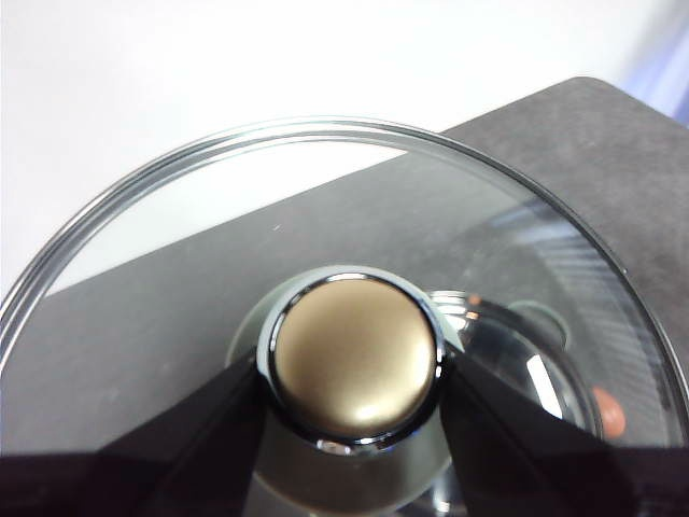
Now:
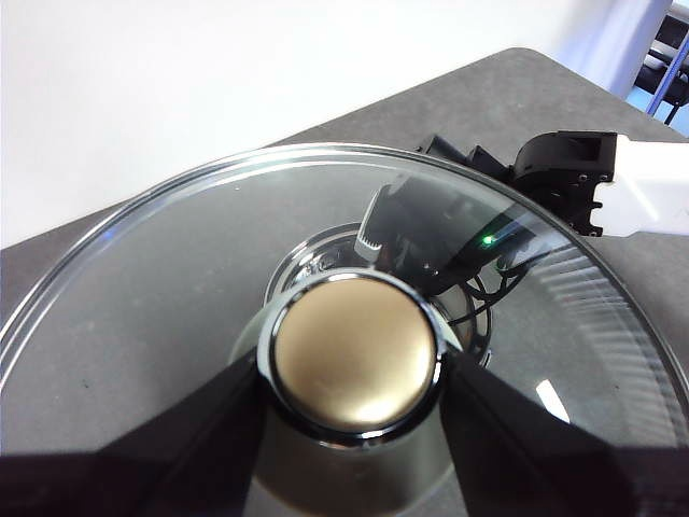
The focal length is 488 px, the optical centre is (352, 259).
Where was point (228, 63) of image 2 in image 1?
[274, 100]
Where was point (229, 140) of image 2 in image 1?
[271, 182]
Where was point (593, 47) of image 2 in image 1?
[663, 76]
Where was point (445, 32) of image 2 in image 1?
[508, 62]
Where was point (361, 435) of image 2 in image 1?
moved
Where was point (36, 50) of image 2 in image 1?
[60, 89]
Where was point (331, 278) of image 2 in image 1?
moved
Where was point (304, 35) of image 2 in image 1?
[357, 68]
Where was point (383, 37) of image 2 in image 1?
[442, 68]
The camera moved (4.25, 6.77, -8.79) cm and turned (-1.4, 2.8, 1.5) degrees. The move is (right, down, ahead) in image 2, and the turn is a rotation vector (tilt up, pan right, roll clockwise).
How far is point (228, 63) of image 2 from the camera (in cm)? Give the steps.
Same point in image 1: (274, 100)
Lens distortion: small
Corrected for the turn = (274, 100) rotated by (1.4, -2.8, -1.5) degrees = (244, 88)
Parallax in y = 88 − 63 = 25 px
Pixels from centre = 88 − 259 = -171 px
Depth = (focal length × move down − pixels from centre × move ahead) ÷ parallax = (488 × 6.77 − (-171) × (-8.79)) ÷ 25 = (3303.76 − 1503.09) ÷ 25 = 1800.67 ÷ 25 = 72.0 cm
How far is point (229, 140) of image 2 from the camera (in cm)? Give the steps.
Same point in image 1: (271, 182)
Lens distortion: small
Corrected for the turn = (271, 182) rotated by (1.4, -2.8, -1.5) degrees = (244, 171)
Parallax in y = 171 − 140 = 31 px
Pixels from centre = 171 − 259 = -88 px
Depth = (focal length × move down − pixels from centre × move ahead) ÷ parallax = (488 × 6.77 − (-88) × (-8.79)) ÷ 31 = (3303.76 − 773.52) ÷ 31 = 2530.24 ÷ 31 = 81.6 cm
